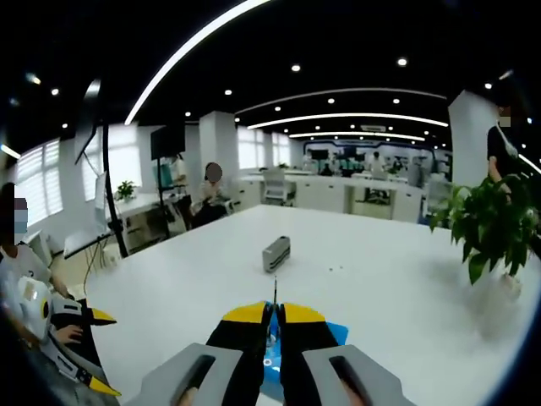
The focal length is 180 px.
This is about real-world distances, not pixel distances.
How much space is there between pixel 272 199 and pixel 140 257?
277.0 cm

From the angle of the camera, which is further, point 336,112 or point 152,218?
point 336,112

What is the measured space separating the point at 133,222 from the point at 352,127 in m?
6.36

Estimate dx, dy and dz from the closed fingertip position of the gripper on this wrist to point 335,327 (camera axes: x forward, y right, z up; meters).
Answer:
(0.109, 0.096, -0.117)

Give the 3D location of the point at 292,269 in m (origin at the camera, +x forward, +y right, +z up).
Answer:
(0.494, 0.057, -0.152)

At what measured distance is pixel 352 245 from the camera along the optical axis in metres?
0.60

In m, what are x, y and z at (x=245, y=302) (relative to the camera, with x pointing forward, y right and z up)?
(0.370, -0.062, -0.195)

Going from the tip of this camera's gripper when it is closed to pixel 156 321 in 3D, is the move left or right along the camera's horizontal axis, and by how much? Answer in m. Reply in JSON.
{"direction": "left", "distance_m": 0.260}

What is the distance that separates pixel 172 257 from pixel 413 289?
30.21 inches

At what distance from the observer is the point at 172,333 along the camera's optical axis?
0.26 metres

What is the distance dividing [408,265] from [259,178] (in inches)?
135.19

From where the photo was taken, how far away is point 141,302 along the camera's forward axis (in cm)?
33.0

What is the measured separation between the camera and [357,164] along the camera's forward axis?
15.850 feet

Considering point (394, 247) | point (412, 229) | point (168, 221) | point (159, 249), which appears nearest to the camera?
point (394, 247)

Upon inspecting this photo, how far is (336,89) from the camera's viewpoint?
2700mm

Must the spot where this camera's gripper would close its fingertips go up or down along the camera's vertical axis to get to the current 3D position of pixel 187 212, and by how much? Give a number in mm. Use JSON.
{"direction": "up", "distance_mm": 113}

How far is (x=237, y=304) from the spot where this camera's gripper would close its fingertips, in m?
0.29

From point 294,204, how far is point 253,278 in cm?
273.2

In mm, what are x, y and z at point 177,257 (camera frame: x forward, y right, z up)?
(569, -342, -149)

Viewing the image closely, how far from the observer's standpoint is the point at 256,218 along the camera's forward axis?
3.165 ft

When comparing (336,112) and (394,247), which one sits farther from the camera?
(336,112)

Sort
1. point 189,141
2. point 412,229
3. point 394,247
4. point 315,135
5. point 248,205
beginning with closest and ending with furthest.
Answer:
point 394,247 < point 412,229 < point 248,205 < point 189,141 < point 315,135

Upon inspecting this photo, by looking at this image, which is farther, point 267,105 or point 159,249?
point 267,105

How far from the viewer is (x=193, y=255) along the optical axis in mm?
590

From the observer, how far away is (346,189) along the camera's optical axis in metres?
2.58

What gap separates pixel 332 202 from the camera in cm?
260.9

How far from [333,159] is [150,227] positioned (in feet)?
16.61
